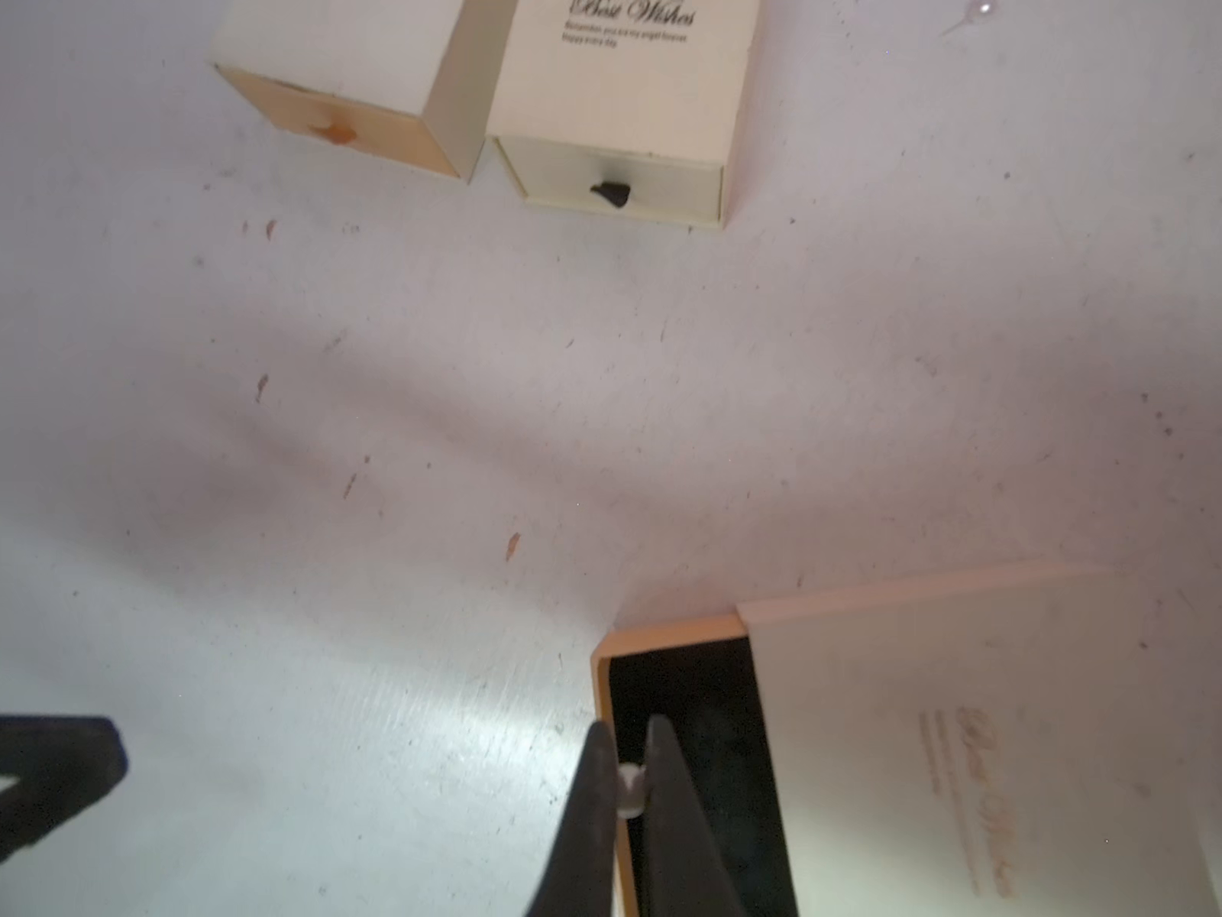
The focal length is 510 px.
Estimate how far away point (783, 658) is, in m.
0.137
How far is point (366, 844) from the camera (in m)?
0.179
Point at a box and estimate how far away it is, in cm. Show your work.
Pixel: (615, 109)
Edges: (499, 82), (738, 114)
Size in pixels = √((738 − 499)² + (114 − 82)²) = 241 px
True size ≈ 7.7 cm
Depth = focal length × true size ÷ size in pixels = 510 × 7.7 ÷ 241 = 16.3 cm
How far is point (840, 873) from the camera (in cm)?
12.7
